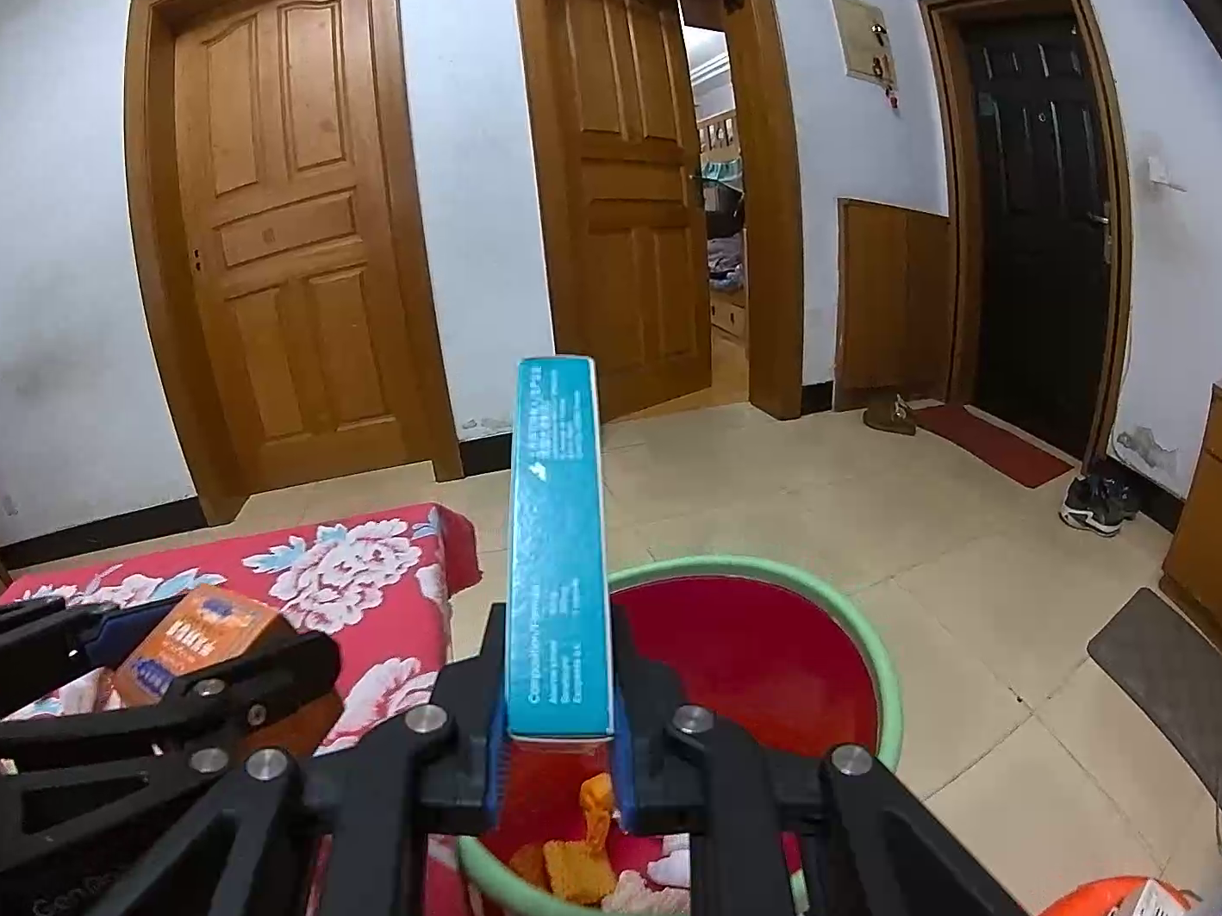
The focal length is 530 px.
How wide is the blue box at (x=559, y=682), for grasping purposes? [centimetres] 1.8 cm.
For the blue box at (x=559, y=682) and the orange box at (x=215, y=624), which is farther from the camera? The orange box.
